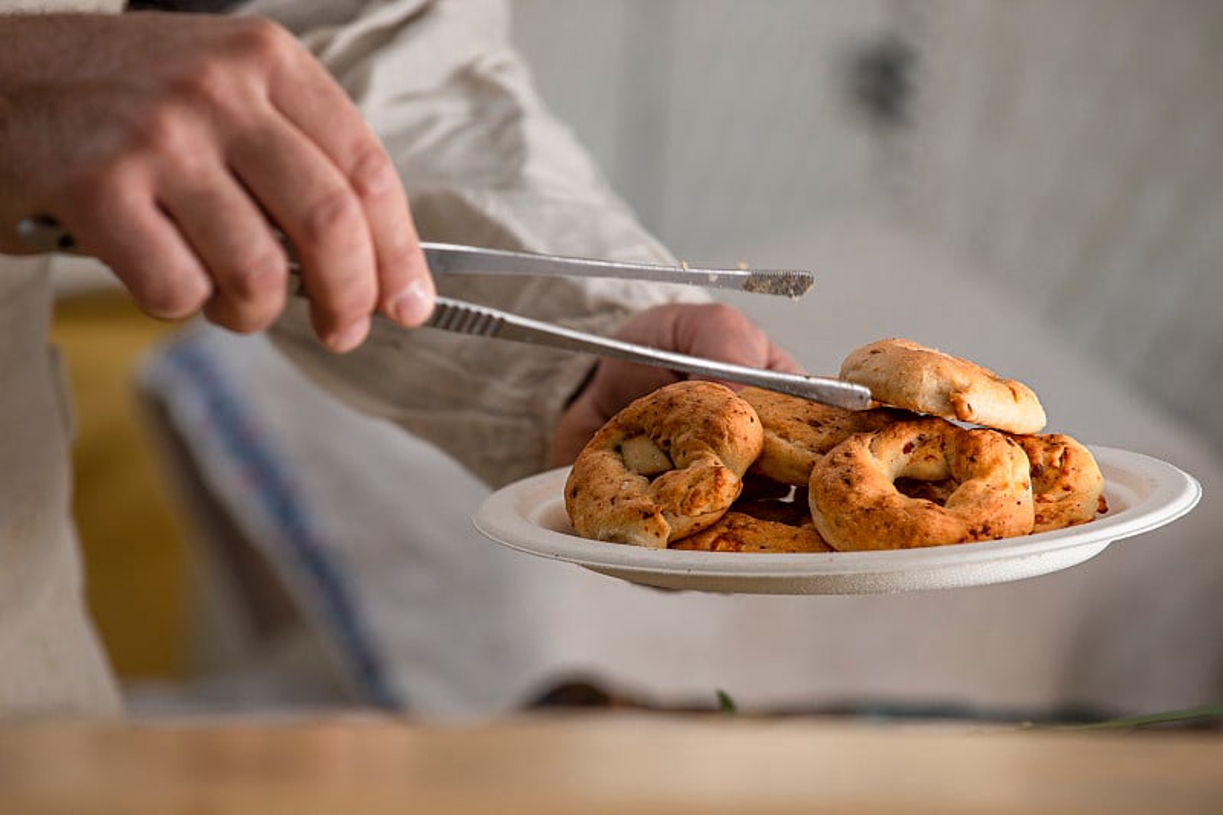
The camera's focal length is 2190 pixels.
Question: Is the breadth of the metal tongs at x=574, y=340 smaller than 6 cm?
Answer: yes

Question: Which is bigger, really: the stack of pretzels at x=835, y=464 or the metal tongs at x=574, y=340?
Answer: metal tongs

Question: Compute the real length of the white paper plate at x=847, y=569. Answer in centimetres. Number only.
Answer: 21.7

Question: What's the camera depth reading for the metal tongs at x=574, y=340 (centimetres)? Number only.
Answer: 66.7

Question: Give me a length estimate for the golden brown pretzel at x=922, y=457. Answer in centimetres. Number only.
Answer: 7.0

